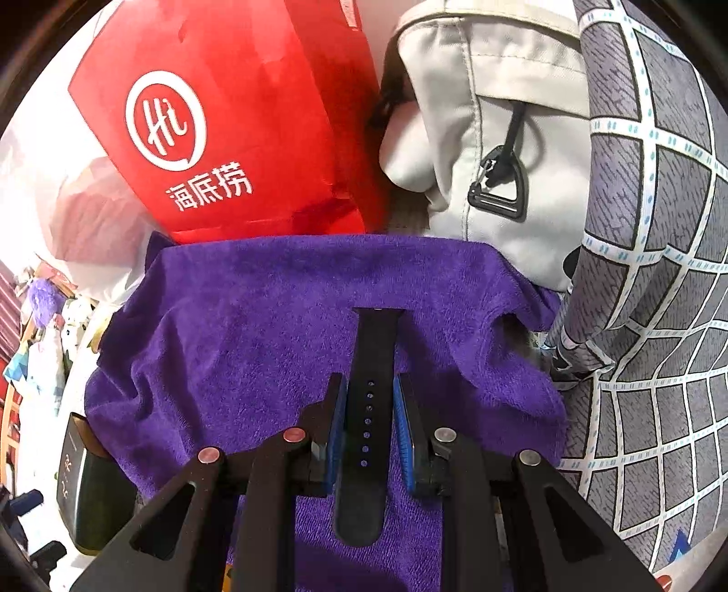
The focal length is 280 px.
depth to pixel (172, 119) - 4.5 inches.
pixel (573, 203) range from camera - 4.2 inches.
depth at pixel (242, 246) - 8.2 inches.
